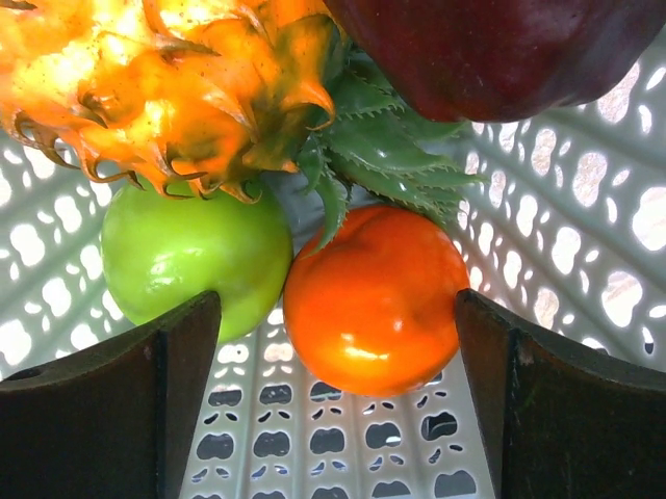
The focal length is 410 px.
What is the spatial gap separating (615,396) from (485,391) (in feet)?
0.190

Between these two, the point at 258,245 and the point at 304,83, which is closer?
the point at 304,83

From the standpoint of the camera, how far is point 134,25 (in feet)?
0.250

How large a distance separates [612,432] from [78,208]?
16.0 cm

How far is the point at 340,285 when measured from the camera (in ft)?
0.488

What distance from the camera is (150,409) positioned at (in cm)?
9.5

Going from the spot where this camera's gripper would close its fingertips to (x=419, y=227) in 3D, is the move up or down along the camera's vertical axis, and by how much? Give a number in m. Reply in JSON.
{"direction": "up", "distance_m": 0.027}

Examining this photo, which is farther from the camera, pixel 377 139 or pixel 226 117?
pixel 377 139

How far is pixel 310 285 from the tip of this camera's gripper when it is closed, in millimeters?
12

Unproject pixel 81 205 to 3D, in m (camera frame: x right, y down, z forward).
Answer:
(-0.090, -0.017, 0.141)

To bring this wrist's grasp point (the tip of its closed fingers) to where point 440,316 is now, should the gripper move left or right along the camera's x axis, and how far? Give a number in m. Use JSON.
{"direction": "right", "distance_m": 0.038}

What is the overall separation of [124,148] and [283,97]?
0.037 m

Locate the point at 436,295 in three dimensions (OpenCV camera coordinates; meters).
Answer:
(0.035, 0.015, 0.149)

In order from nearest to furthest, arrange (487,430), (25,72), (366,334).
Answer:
1. (25,72)
2. (487,430)
3. (366,334)

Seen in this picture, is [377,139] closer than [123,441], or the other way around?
[123,441]

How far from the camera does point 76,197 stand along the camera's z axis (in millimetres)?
139

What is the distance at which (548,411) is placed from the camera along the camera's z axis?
0.082 metres

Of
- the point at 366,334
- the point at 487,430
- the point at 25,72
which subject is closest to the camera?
the point at 25,72

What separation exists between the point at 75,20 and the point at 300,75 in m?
0.044

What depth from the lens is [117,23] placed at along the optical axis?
0.076 meters

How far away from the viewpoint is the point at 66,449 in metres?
0.066

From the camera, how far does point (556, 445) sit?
0.079m

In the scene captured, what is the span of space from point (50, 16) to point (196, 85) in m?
0.027

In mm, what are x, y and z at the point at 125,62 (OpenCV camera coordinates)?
(-42, -38, 79)

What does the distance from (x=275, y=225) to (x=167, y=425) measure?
0.080m

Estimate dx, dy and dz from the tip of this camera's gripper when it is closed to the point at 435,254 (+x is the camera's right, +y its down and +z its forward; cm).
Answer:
(3.7, -1.6, 0.5)

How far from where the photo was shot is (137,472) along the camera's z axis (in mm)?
89
